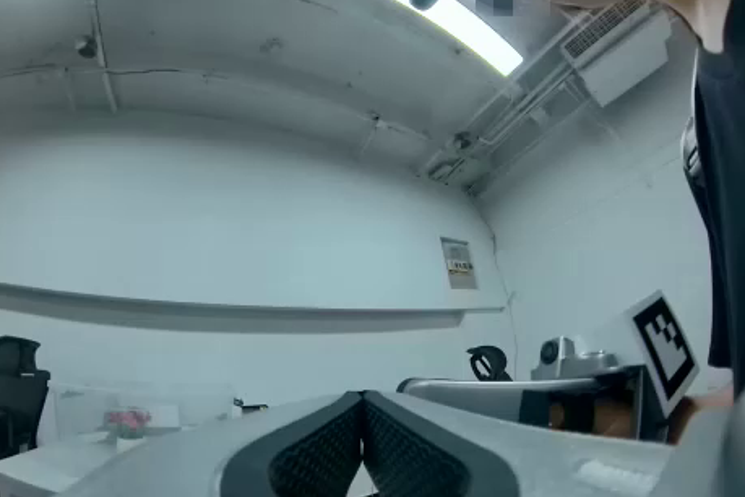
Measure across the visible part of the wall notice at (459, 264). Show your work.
True size ≈ 51.9 cm
Endpoints: (454, 238), (464, 288)
Size in the image = sqrt((464 - 454)^2 + (288 - 238)^2) = 51 px
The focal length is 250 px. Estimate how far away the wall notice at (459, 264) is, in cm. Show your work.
Distance = focal length * true size / size in the image = 250 * 51.9 / 51 = 254.4 cm
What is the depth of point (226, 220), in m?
1.519
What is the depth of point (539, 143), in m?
2.155
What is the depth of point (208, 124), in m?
1.688
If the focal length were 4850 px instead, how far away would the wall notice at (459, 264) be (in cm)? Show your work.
Distance = focal length * true size / size in the image = 4850 * 51.9 / 51 = 4935.6 cm
